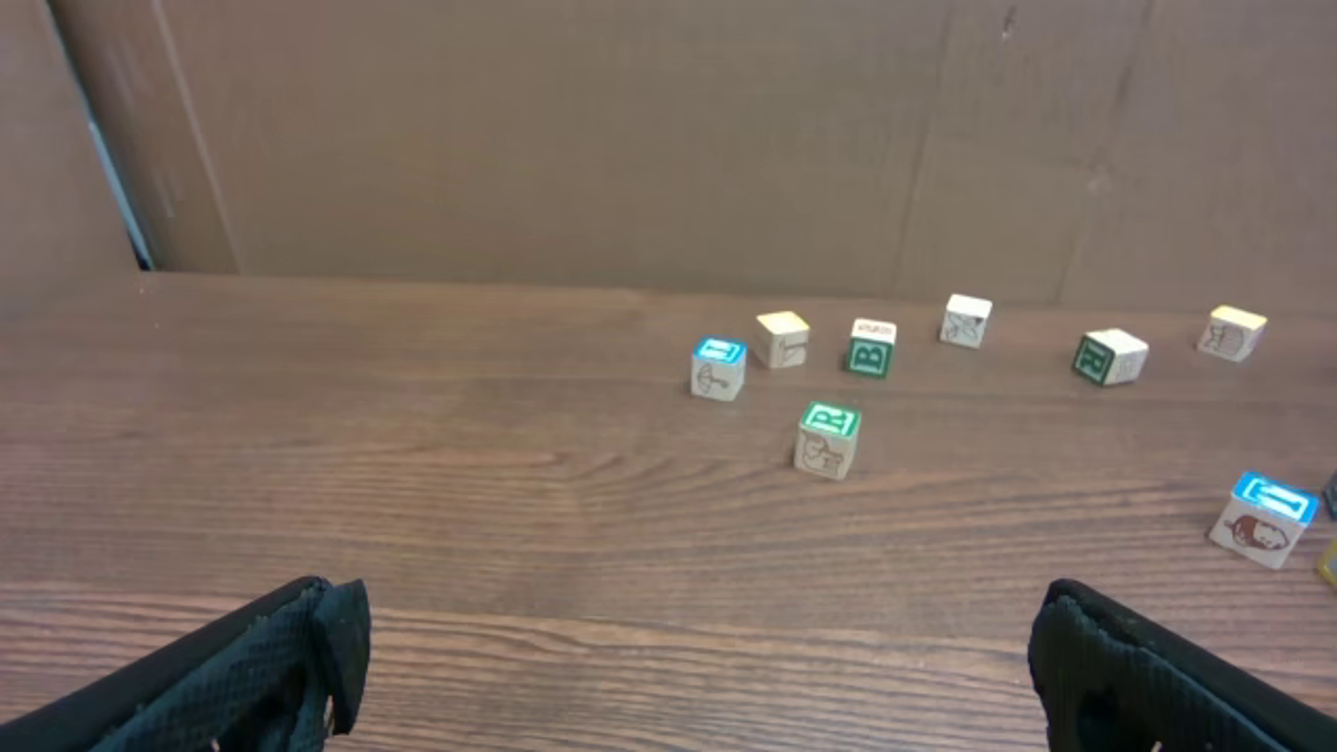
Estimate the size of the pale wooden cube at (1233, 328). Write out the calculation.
Real size ≈ 3.8 cm
Opposite edges: (1224, 358), (1239, 310)
Apparent size = sqrt((1239 - 1224)^2 + (358 - 310)^2) = 50 px
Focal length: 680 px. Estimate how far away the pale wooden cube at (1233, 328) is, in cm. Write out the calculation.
Depth = focal length * real size / apparent size = 680 * 3.8 / 50 = 51.7 cm
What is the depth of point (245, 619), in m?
0.077
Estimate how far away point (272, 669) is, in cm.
7.8
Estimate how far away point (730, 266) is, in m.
0.624
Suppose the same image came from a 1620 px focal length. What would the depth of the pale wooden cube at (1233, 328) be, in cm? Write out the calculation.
Depth = focal length * real size / apparent size = 1620 * 3.8 / 50 = 123.1 cm
